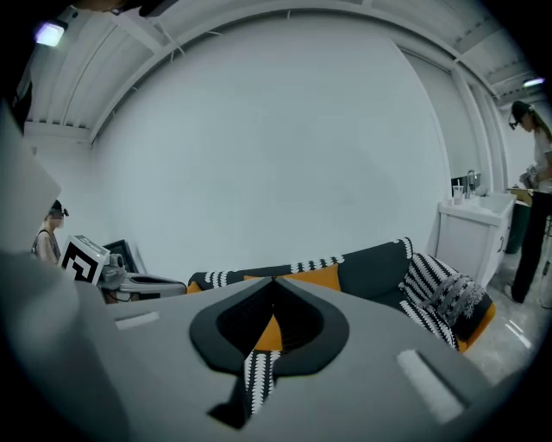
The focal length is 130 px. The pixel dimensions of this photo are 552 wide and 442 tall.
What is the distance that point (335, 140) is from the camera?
62.1cm

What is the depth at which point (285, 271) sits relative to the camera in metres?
0.728

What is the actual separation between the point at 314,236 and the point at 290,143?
539 mm

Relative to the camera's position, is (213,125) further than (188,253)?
No

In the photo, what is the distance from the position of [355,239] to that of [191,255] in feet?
3.692

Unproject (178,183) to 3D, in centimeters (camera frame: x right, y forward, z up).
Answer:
(-67.6, 77.5, 24.3)

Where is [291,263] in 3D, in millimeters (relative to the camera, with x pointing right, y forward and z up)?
(94, 769, -278)

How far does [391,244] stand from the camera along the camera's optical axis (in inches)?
25.58

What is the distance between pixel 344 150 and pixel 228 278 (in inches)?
40.96

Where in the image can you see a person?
(544, 159)

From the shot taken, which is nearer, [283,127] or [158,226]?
[283,127]

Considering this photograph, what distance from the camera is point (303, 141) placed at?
0.644 meters

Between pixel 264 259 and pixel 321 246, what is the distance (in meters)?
0.354

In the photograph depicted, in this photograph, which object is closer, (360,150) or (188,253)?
(360,150)

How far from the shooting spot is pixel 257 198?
2.394ft

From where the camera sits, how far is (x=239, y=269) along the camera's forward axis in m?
0.824

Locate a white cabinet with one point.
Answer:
(470,232)

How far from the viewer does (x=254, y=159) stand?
0.693 metres

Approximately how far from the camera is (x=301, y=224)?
28.55 inches
